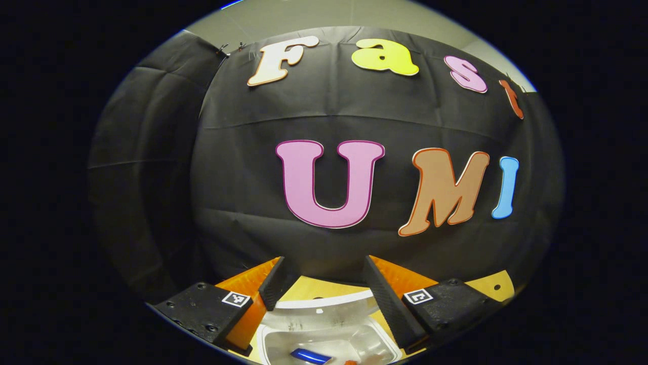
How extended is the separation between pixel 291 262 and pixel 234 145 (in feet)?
1.771

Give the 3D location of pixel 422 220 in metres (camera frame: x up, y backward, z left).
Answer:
(-0.125, -0.404, -0.295)

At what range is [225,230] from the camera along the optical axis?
0.549 m

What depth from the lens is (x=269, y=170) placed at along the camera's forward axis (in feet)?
1.574

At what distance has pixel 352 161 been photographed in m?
0.416

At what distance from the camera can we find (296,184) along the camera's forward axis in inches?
18.32

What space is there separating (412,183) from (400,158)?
84 millimetres

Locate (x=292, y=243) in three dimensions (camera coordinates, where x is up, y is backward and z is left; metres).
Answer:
(-0.235, -0.520, 0.109)

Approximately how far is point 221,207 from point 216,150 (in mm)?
250

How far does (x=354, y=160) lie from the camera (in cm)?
41.4

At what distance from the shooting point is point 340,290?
1.611 ft

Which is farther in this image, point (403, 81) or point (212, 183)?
point (212, 183)

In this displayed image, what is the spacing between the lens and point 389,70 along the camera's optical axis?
35.5cm

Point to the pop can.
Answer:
(310, 355)

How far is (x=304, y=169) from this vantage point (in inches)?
17.74

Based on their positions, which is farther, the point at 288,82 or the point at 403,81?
the point at 288,82

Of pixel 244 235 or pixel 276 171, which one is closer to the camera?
pixel 276 171

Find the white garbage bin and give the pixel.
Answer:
(284, 340)

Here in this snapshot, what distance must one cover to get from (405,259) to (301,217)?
15.56 inches
